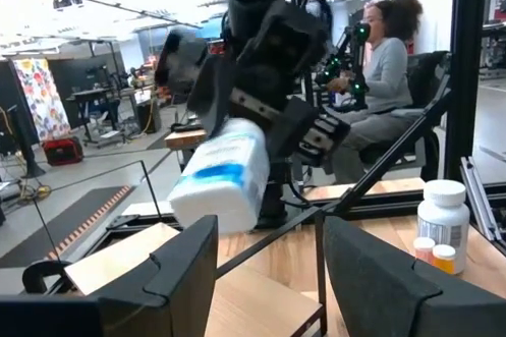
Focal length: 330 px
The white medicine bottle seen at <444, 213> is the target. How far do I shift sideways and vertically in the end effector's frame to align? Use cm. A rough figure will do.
right 26, then down 15
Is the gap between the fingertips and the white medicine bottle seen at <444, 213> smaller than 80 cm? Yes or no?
Yes.
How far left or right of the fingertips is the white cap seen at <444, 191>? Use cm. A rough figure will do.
right 26
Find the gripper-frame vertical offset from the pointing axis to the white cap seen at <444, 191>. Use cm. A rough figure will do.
down 12
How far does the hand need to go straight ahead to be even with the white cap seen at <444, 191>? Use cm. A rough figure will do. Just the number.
32
